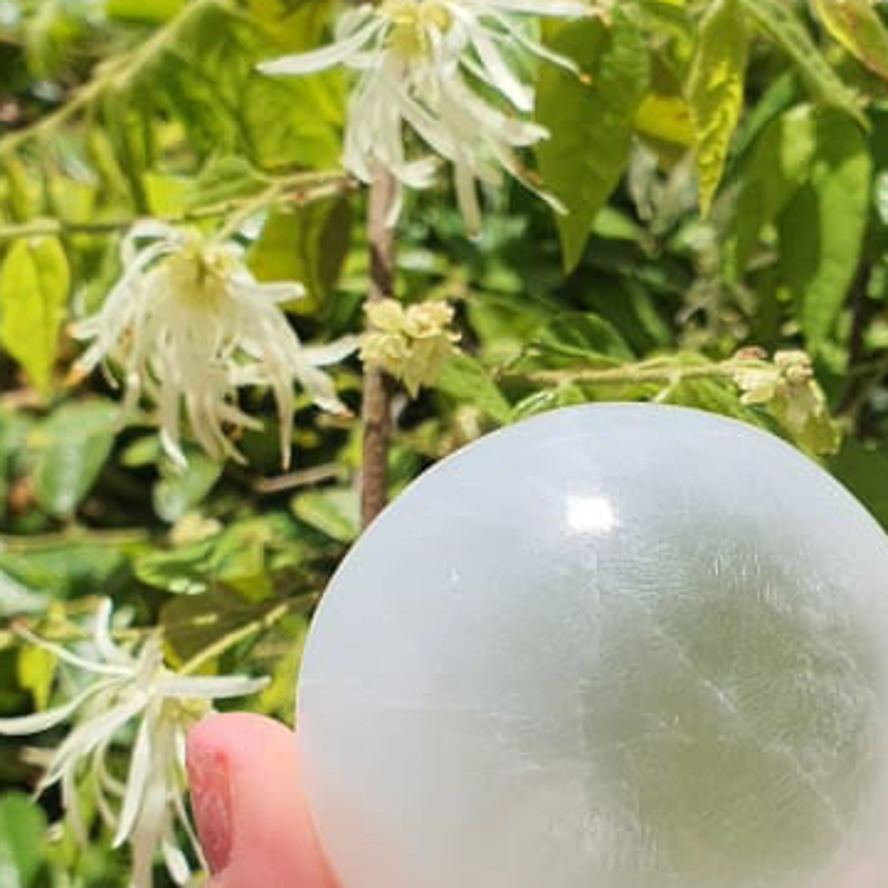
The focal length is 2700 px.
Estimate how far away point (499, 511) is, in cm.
29.8
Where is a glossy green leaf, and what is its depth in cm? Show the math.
Location: (588, 119)
Edges: (566, 267), (605, 20)
Apparent span = √((605 - 566)² + (267 - 20)²) = 250 px
Real span ≈ 3.3 cm
Distance = focal length · real span / apparent span = 2700 · 3.3 / 250 = 35.6 cm
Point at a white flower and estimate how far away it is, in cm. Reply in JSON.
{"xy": [445, 75], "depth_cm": 34.2}
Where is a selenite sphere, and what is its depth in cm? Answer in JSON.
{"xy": [622, 726], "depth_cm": 28.9}
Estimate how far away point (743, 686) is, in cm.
29.1
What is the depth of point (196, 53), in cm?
39.1
